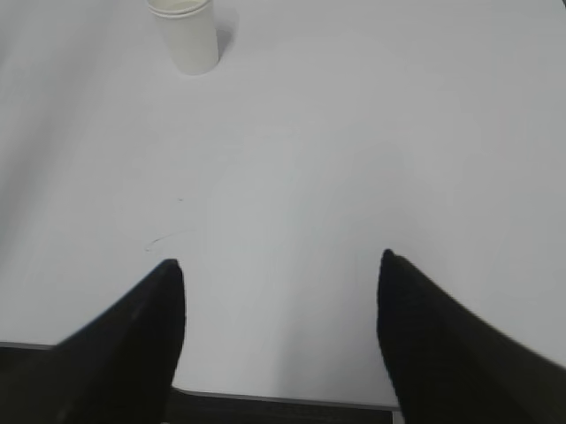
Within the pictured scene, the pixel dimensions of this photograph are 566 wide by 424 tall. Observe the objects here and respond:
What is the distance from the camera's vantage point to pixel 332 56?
0.526 metres

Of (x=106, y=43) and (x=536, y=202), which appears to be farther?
(x=106, y=43)

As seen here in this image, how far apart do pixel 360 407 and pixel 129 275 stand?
8.64 inches

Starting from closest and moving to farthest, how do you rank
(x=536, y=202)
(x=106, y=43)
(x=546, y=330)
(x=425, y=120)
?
(x=546, y=330), (x=536, y=202), (x=425, y=120), (x=106, y=43)

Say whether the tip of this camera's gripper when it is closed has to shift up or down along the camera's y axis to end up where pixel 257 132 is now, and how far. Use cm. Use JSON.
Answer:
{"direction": "up", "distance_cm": 9.3}

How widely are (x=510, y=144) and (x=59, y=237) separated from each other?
445 millimetres

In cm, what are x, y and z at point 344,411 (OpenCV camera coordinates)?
(4.5, 16.3, 33.1)

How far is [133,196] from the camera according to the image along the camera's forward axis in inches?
16.92

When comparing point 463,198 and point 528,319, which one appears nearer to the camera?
point 528,319

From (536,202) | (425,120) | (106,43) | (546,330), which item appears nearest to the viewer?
(546,330)

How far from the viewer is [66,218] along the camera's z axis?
0.420 meters

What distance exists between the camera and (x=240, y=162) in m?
0.445

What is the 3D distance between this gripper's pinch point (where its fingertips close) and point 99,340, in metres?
0.053

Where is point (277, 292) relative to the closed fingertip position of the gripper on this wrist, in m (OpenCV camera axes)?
(-0.005, 0.056, 0.244)

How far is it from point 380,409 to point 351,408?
0.021 meters

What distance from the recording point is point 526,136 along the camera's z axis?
1.443ft

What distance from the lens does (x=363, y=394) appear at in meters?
0.319

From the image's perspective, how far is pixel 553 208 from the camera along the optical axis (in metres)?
0.393

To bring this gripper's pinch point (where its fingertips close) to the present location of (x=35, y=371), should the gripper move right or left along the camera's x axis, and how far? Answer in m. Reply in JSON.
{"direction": "left", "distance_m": 0.038}

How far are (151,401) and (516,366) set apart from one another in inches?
2.81

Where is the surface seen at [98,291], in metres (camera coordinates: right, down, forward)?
(-0.161, 0.082, 0.377)

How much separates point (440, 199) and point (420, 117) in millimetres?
104

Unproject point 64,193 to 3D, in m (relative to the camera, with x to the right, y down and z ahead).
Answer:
(-0.220, -0.002, 0.436)

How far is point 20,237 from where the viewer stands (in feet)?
1.350

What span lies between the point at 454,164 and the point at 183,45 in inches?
12.20

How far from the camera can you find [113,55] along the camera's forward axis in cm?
55.0

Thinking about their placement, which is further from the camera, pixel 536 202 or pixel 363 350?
pixel 536 202
